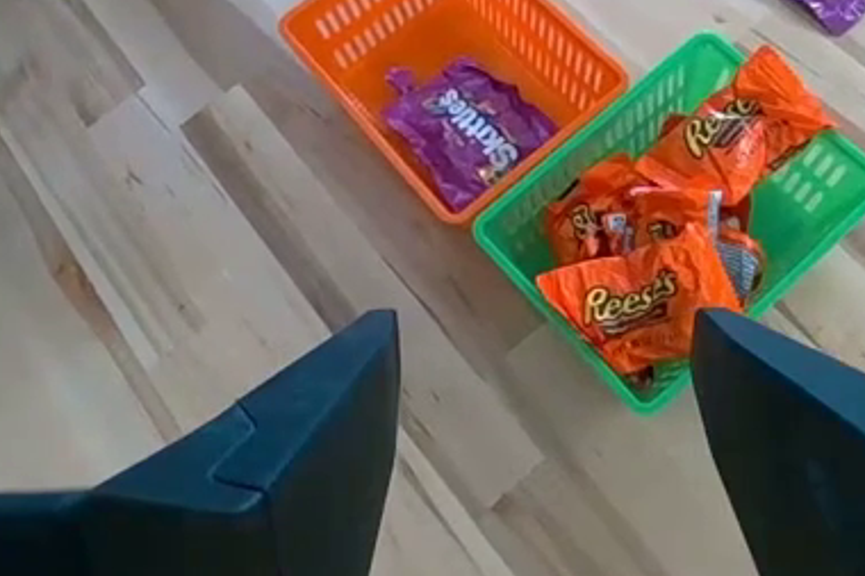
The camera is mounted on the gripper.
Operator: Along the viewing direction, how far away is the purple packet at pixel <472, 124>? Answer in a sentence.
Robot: I'd estimate 391 millimeters.
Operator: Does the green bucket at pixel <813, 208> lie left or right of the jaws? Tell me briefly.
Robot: Looks like right.
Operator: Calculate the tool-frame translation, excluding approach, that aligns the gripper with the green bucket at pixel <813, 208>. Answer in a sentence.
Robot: The alignment correction needed for the green bucket at pixel <813, 208> in the tool frame is 147 millimeters to the right and 69 millimeters down.
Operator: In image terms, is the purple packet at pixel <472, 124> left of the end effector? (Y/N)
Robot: Y
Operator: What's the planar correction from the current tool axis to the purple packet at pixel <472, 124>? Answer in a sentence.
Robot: To line the gripper up with the purple packet at pixel <472, 124> in its own frame, it should move 22 millimeters to the left and 37 millimeters down.
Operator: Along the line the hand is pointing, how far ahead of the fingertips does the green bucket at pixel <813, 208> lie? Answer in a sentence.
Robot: The green bucket at pixel <813, 208> is 247 millimeters ahead.
